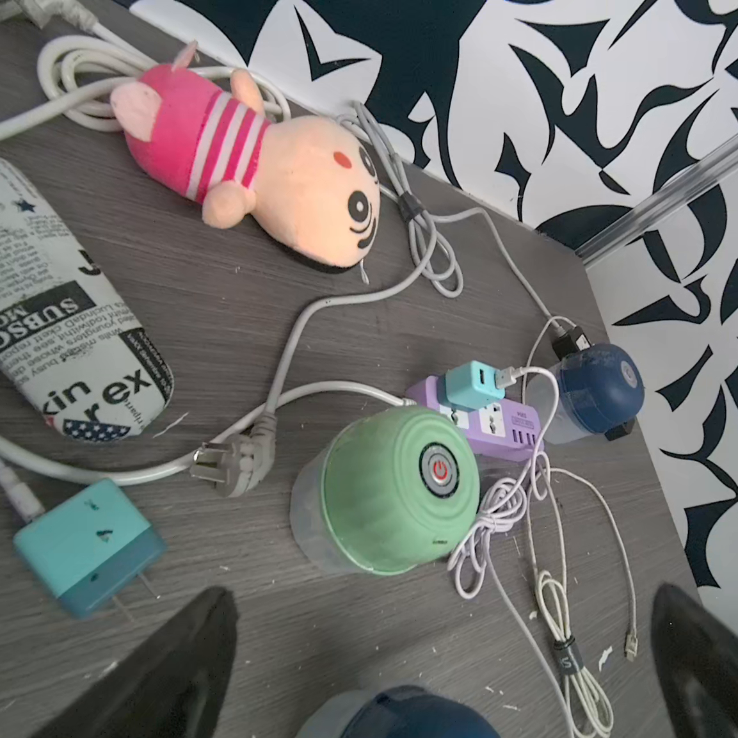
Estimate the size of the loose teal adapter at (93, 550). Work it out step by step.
Actual size ≈ 4.5 cm
Opposite edges: (57, 506), (123, 587)
Size in the image = √((123 - 57)² + (587 - 506)²) = 104 px
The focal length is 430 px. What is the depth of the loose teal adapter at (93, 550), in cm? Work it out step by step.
Distance from the camera = focal length · actual size / size in the image = 430 · 4.5 / 104 = 18.6 cm
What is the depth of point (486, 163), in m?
0.630
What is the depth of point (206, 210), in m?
0.273
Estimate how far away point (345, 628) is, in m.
0.281
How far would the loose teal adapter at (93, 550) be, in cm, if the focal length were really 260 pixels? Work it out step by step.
Distance from the camera = focal length · actual size / size in the image = 260 · 4.5 / 104 = 11.2 cm
